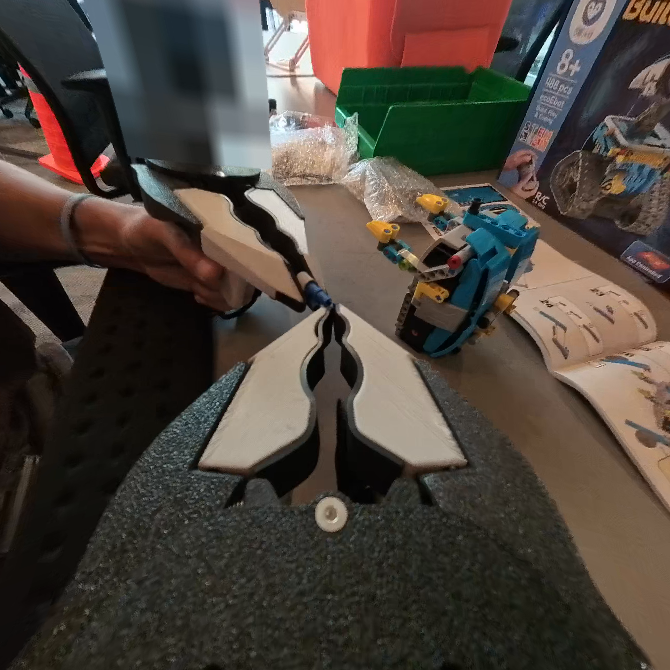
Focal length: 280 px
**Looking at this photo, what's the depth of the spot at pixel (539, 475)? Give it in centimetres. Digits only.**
20.3

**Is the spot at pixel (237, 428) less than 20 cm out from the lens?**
yes

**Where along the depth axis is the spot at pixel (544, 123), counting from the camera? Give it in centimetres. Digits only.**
38.1

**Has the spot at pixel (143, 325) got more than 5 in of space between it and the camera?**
yes

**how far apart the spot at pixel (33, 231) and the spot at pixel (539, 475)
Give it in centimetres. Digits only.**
46.1

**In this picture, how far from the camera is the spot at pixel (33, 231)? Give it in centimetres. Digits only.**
25.0

